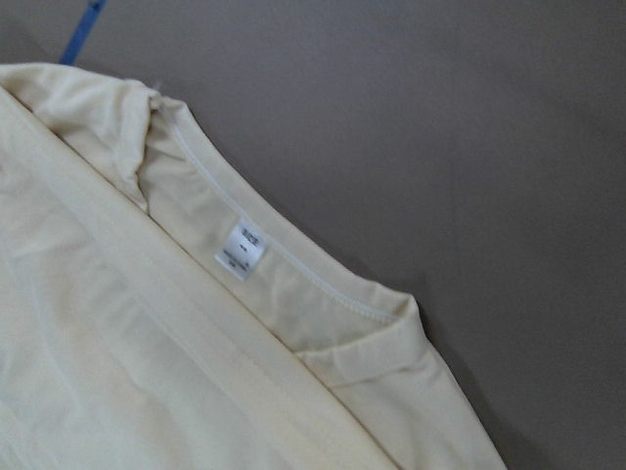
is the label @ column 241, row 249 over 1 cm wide yes
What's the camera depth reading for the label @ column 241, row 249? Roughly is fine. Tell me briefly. About 25 cm.
